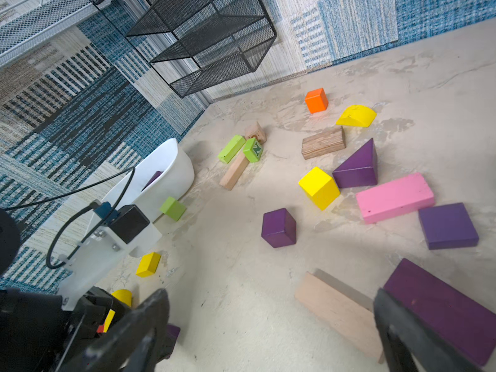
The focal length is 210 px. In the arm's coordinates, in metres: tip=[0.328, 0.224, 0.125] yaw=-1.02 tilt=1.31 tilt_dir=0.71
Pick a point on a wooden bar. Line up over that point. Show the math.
Wooden bar: pixel (335, 309)
Spot straight below the gripper: (345, 350)
Gap right in the picture ≈ 0.003 m
Gap up in the picture ≈ 0.023 m
Picture right, in the arm's axes = (cos(yaw), sin(yaw)) = (cos(-1.02), sin(-1.02)) = (0.523, -0.852)
Picture up, in the arm's axes = (-sin(yaw), cos(yaw)) = (0.852, 0.523)
Move = gap right × picture right + gap up × picture up = 0.003 × (0.523, -0.852) + 0.023 × (0.852, 0.523) = (0.021, 0.009) m
New position = tip + move = (0.328, 0.224) + (0.021, 0.009) = (0.349, 0.233) m
Length of the move = √(0.021² + 0.009²) = 0.023 m
Lined up before moving (within 0.02 m)? 0.023 ≥ 0.02, so no
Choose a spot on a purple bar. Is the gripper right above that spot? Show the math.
Purple bar: pixel (444, 309)
Spot straight below the gripper: (345, 350)
Gap right in the picture ≈ 0.073 m
Gap up in the picture ≈ 0.012 m
Picture right, in the arm's axes = (cos(yaw), sin(yaw)) = (cos(-1.02), sin(-1.02)) = (0.523, -0.852)
Picture up, in the arm's axes = (-sin(yaw), cos(yaw)) = (0.852, 0.523)
Move = gap right × picture right + gap up × picture up = 0.073 × (0.523, -0.852) + 0.012 × (0.852, 0.523) = (0.048, -0.056) m
New position = tip + move = (0.328, 0.224) + (0.048, -0.056) = (0.376, 0.168) m
Length of the move = √(0.048² + (-0.056)²) = 0.074 m
Lined up (within 0.02 m)? 0.074 ≥ 0.02, so no
